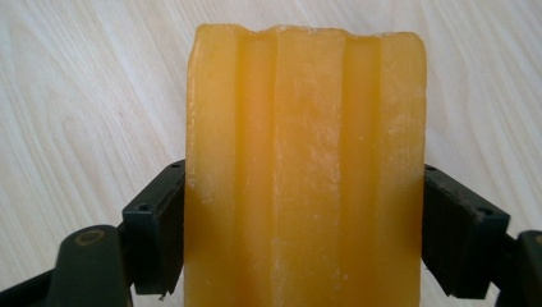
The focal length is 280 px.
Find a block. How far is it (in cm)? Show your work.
Position in the image: (306, 173)
Opposite edges: (186, 165), (424, 170)
Size in pixels = sqrt((424 - 186)^2 + (170 - 165)^2) = 238 px
Physical size ≈ 6.4 cm
Depth = focal length * physical size / size in pixels = 280 * 6.4 / 238 = 7.5 cm
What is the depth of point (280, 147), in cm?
7.2
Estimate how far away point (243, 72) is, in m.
0.074
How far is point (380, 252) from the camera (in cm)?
7.4
